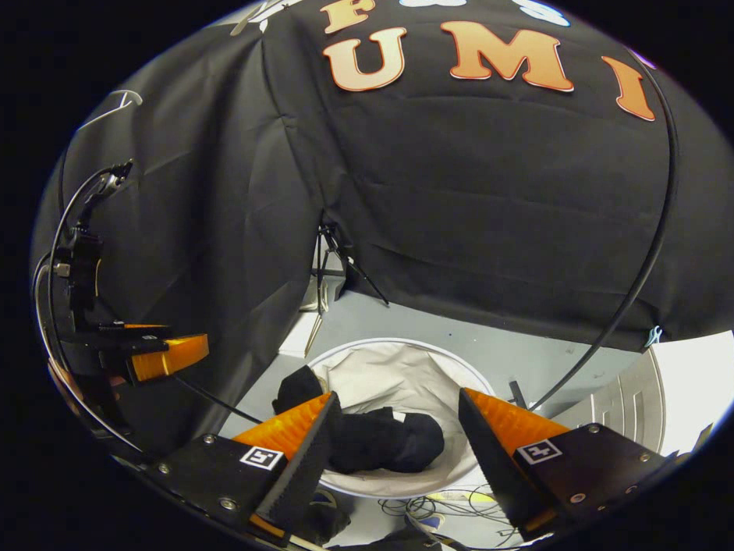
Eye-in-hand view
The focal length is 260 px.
The spot at [331, 214] and the spot at [418, 209]: distance in cm?
Answer: about 39 cm
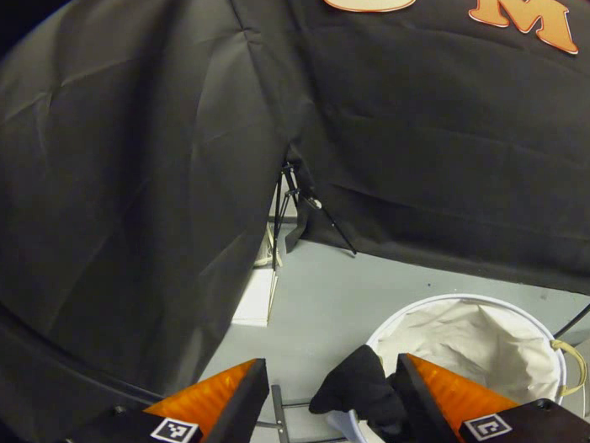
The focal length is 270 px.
The spot at [206, 210] and the spot at [136, 160]: distance in cm?
Answer: about 31 cm
